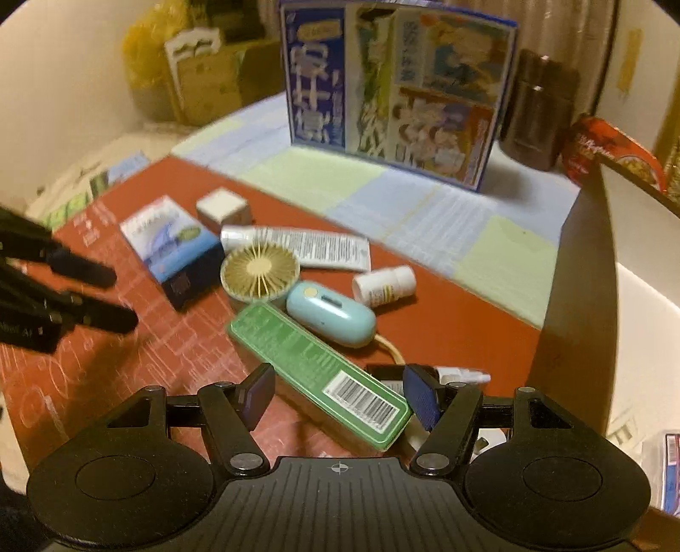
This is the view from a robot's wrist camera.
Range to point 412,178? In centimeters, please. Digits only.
37.6
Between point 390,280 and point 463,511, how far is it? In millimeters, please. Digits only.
208
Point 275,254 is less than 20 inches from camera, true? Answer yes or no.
Yes.
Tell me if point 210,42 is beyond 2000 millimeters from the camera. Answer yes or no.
No.
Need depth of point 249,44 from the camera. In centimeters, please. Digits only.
95.4
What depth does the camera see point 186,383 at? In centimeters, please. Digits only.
21.1
